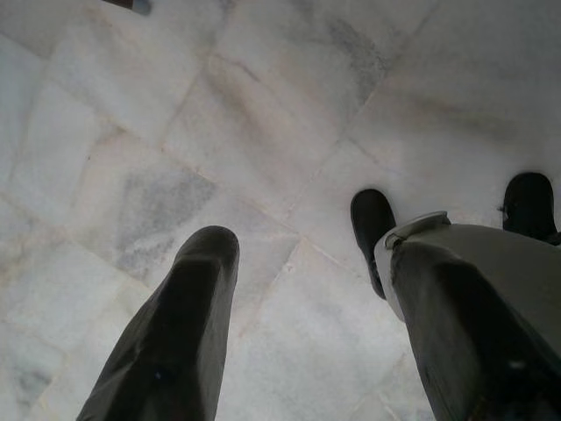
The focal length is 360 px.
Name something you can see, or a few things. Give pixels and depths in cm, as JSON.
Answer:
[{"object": "pale tiled floor", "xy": [263, 114], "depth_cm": 63.4}]

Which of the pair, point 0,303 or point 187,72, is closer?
point 187,72

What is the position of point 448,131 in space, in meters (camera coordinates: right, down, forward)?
(0.276, -0.131, 0.593)

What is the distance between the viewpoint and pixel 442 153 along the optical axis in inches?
23.55

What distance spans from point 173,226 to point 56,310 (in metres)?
0.327

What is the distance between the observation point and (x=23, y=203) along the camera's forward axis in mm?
728

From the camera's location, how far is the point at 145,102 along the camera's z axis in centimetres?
66.4

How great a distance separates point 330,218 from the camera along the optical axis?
637mm

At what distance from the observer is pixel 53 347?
0.756 meters

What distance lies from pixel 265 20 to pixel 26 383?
35.40 inches

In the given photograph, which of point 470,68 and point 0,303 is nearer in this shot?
point 470,68

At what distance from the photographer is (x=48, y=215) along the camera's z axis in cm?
72.2

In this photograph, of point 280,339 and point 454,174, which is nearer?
point 454,174

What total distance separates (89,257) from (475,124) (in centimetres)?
75.9

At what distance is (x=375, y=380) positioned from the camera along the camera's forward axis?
65.8cm

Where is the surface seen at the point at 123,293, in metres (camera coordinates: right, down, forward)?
(-0.323, 0.169, 0.716)

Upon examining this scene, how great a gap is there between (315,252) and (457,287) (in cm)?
57.8

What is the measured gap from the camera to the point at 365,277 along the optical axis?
63.9 cm
